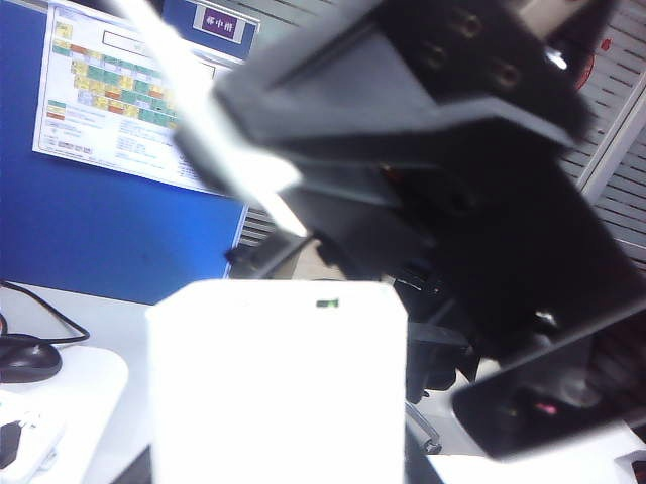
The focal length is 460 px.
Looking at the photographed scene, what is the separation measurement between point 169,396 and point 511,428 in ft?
0.321

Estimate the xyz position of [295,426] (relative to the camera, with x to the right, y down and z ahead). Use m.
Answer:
(-0.006, 0.029, 0.074)

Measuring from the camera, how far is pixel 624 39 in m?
2.563

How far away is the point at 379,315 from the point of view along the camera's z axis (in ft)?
0.241

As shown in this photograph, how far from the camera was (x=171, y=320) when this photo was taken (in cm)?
7.4

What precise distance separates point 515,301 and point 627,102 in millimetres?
3234

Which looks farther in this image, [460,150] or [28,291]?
[28,291]

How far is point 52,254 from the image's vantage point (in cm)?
78.5

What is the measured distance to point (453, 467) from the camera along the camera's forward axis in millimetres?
699

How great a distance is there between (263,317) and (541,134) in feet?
0.254

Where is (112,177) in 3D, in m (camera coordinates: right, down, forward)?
(-0.358, -0.107, 0.754)

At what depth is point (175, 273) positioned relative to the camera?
84.1 centimetres

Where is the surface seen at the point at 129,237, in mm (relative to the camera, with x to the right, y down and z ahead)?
(-351, -10, 800)

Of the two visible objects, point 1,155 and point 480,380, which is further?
point 1,155

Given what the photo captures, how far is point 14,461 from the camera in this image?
447 millimetres

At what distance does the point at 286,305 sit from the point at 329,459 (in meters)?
0.026

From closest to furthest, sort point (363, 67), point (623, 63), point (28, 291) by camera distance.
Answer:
point (363, 67) → point (28, 291) → point (623, 63)

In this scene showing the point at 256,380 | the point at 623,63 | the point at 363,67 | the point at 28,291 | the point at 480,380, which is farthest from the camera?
the point at 623,63

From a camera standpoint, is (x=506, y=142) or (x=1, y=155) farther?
(x=1, y=155)

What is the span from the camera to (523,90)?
0.112m

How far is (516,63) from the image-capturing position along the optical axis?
11.1 centimetres

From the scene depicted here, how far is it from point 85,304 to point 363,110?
833mm

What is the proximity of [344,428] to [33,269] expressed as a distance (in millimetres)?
876
